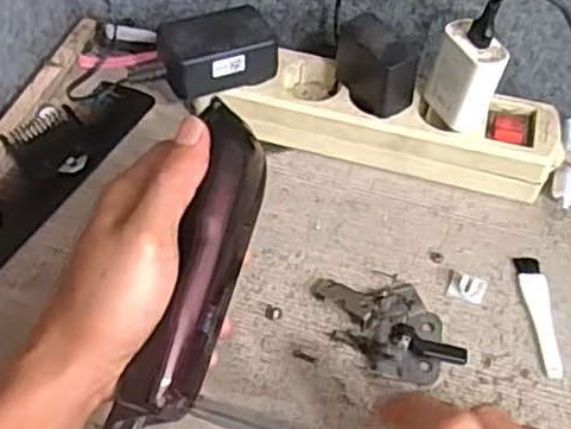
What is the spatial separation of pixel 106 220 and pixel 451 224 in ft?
0.718

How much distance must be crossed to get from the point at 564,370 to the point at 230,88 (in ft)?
0.833

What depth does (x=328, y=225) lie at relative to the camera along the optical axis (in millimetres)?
455

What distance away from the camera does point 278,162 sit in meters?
0.483

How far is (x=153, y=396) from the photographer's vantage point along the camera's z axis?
0.338 metres

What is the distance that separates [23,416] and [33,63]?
282 mm

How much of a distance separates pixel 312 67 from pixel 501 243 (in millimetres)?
167

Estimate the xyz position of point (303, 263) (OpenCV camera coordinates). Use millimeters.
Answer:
(10, 29, 437)

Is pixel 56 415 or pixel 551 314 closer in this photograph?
pixel 56 415

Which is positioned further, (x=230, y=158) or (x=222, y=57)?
(x=222, y=57)

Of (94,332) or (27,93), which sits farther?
(27,93)

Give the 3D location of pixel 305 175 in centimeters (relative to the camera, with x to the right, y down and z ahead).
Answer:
(1.3, -2.5, 47.8)

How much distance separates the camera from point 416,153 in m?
0.461

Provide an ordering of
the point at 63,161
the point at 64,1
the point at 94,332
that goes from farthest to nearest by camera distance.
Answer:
the point at 64,1
the point at 63,161
the point at 94,332

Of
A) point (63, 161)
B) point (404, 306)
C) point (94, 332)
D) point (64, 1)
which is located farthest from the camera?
point (64, 1)

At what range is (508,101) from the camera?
474mm

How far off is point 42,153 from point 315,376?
0.225 m

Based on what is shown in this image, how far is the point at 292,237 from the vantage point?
44.7 cm

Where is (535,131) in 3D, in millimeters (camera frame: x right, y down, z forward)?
(154, -51, 456)

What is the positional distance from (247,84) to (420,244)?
0.480 ft

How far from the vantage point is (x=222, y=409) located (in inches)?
14.86

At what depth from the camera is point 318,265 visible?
0.436 m

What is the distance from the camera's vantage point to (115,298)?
1.064ft
